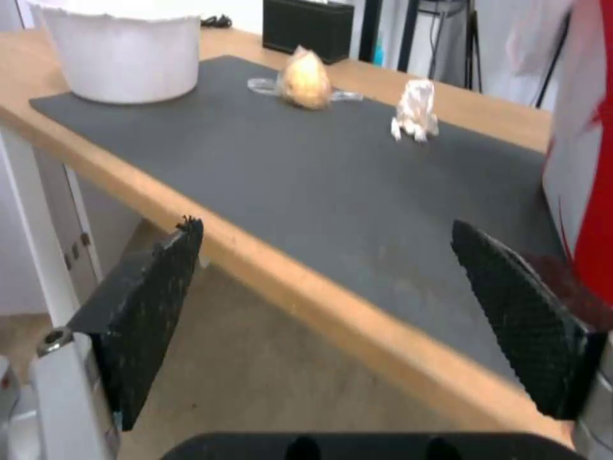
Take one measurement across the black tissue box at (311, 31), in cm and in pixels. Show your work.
Physical size ≈ 22.1 cm
Opposite edges: (263, 28), (350, 34)
Size in pixels = √((350 − 263)² + (34 − 28)²) = 87 px
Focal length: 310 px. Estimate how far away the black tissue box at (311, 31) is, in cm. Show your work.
Distance from the camera = focal length × physical size / size in pixels = 310 × 22.1 / 87 = 78.7 cm
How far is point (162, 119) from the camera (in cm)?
43.6
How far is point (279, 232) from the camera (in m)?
0.290
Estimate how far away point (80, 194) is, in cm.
110.6
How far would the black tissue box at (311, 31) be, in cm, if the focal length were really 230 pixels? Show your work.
Distance from the camera = focal length × physical size / size in pixels = 230 × 22.1 / 87 = 58.4 cm
